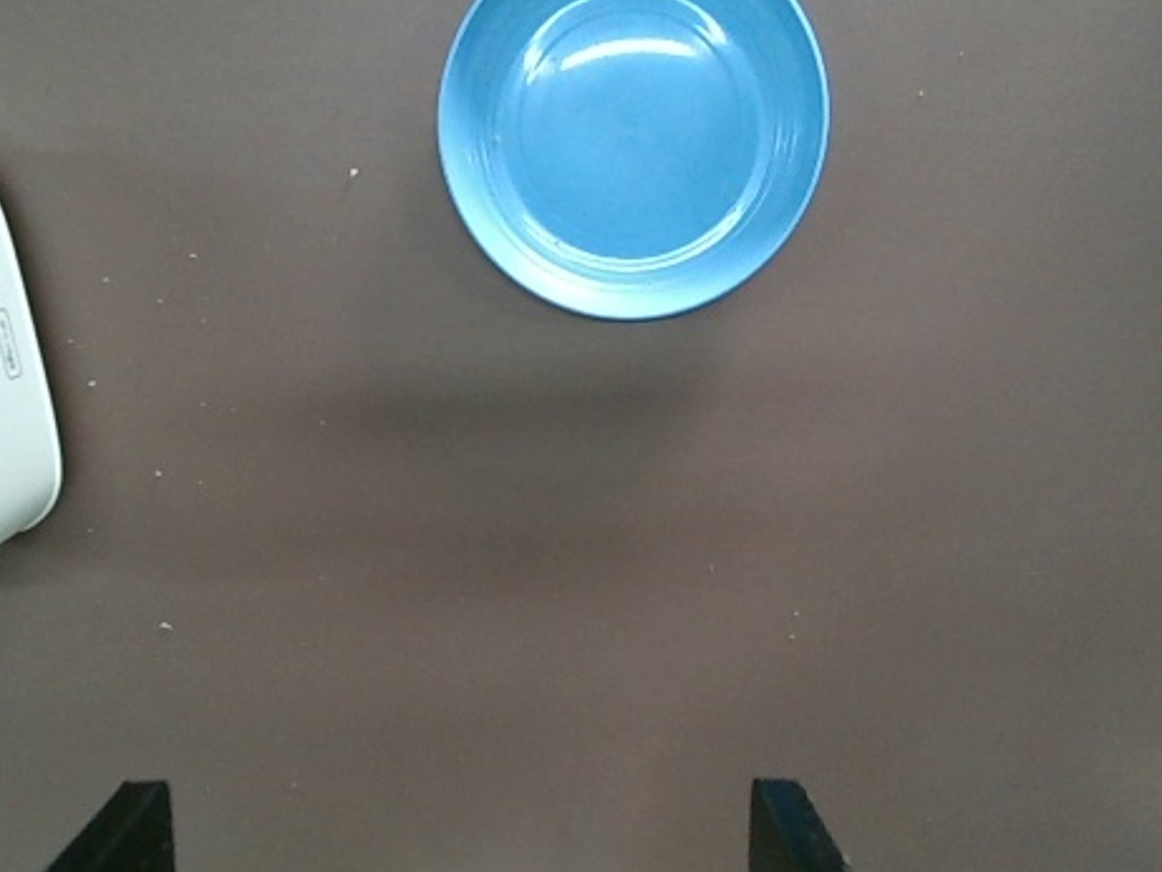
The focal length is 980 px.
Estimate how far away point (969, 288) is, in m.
0.538
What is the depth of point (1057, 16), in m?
0.498
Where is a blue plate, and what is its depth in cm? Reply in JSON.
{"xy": [633, 89], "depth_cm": 50.9}
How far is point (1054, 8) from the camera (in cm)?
49.7
